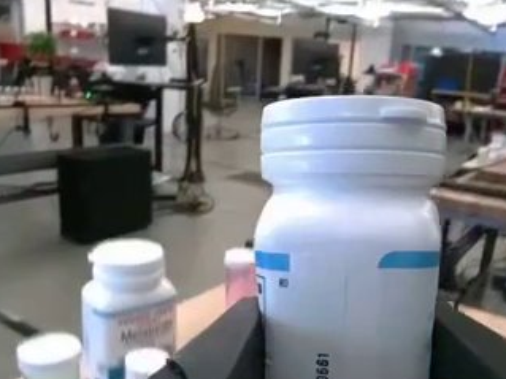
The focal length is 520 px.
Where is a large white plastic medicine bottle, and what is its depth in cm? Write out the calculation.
Location: (348, 237)
Endpoints: (261, 303), (432, 311)
Size in pixels = √((432 - 261)² + (311 - 303)²) = 171 px
True size ≈ 3.1 cm
Depth = focal length · true size / size in pixels = 520 · 3.1 / 171 = 9.4 cm
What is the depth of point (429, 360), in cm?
9.6
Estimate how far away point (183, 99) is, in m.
4.842
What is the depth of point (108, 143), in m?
3.824
